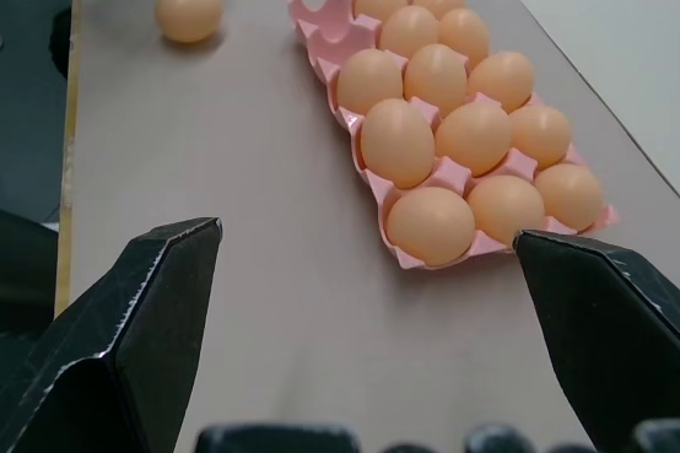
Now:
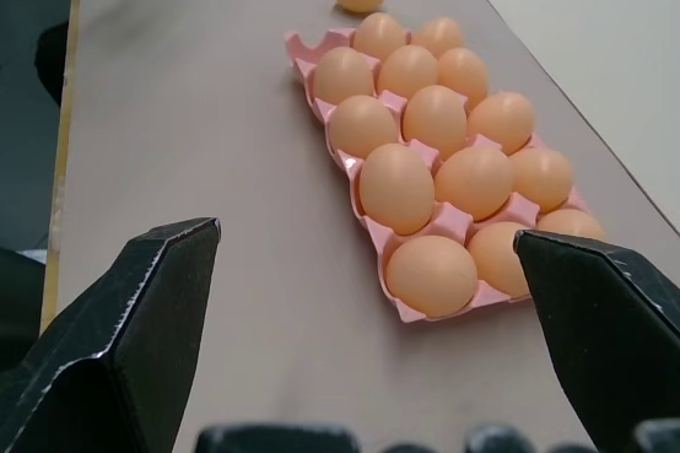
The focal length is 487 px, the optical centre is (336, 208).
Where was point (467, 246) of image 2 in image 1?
[465, 197]
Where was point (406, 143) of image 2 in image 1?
[407, 100]
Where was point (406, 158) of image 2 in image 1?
[407, 115]
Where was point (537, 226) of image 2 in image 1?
[534, 180]
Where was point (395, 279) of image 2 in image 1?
[395, 228]
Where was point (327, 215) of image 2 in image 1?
[330, 172]
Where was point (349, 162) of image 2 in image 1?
[350, 119]
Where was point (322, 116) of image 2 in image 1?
[324, 75]
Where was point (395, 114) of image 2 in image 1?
[400, 73]
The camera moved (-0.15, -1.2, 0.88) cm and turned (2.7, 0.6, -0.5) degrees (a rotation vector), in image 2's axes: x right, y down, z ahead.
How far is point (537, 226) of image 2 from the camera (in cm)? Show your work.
In image 1: (534, 180)
Lens distortion: small
Corrected for the turn = (534, 180) rotated by (-2.7, -0.6, 0.5) degrees = (528, 205)
Shift in y = 205 - 226 = -21 px
Pixels from centre = 205 - 208 = -3 px
Depth = (focal length * move down - pixels from centre * move ahead) / shift = (487 * (-1.2) - (-3) * 0.88) / (-21) = (-584.4 - (-2.64)) / (-21) = -581.76 / (-21) = 27.7 cm
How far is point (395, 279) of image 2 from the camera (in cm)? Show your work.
In image 1: (395, 228)
Lens distortion: small
Corrected for the turn = (395, 228) rotated by (-2.7, -0.6, 0.5) degrees = (390, 252)
Shift in y = 252 - 279 = -27 px
Pixels from centre = 252 - 208 = 44 px
Depth = (focal length * move down - pixels from centre * move ahead) / shift = (487 * (-1.2) - 44 * 0.88) / (-27) = (-584.4 - 38.72) / (-27) = -623.12 / (-27) = 23.1 cm
